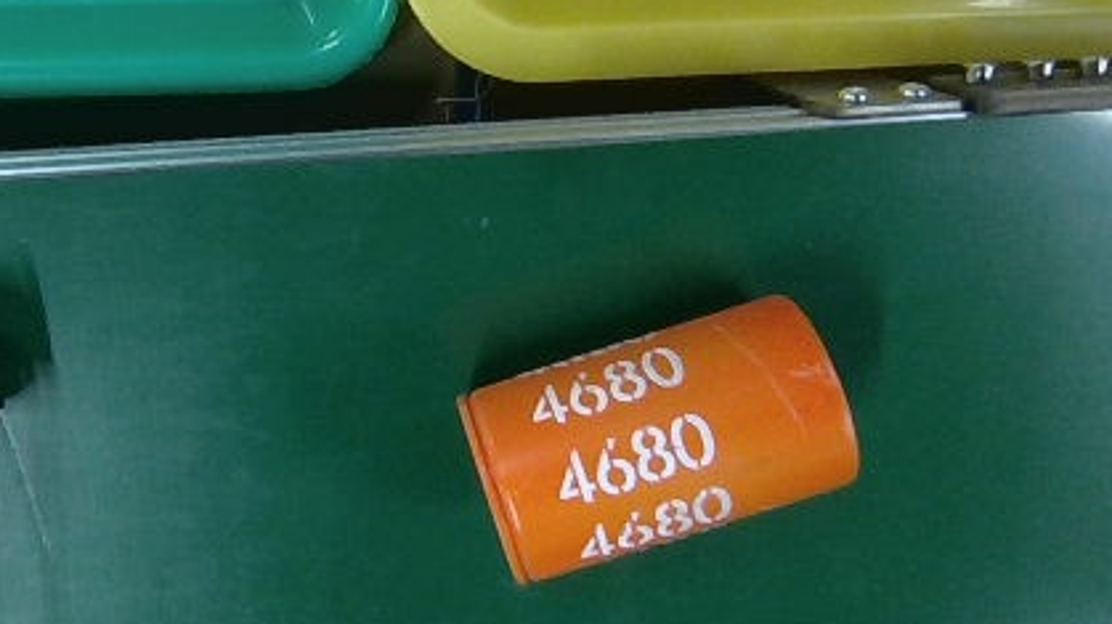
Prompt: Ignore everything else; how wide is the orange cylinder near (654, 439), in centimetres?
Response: ~4.5 cm

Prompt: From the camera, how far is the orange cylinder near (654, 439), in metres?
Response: ~0.270 m

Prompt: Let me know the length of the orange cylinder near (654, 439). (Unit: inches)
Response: ~3.2 in

